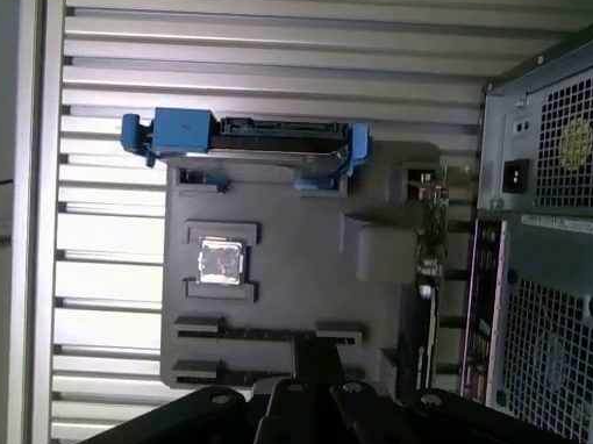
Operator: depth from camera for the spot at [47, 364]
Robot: 37.3 cm
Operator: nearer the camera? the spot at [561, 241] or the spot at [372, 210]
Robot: The spot at [561, 241]
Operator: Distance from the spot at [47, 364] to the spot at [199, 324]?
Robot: 14.1 cm
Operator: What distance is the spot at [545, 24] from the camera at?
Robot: 36.8 cm
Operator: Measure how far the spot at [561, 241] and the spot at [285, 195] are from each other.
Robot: 19.1 cm
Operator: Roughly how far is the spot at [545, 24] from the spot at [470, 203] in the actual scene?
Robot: 15.6 cm
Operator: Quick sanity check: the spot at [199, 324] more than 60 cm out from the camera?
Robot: No
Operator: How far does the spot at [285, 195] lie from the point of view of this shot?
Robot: 36.3 cm
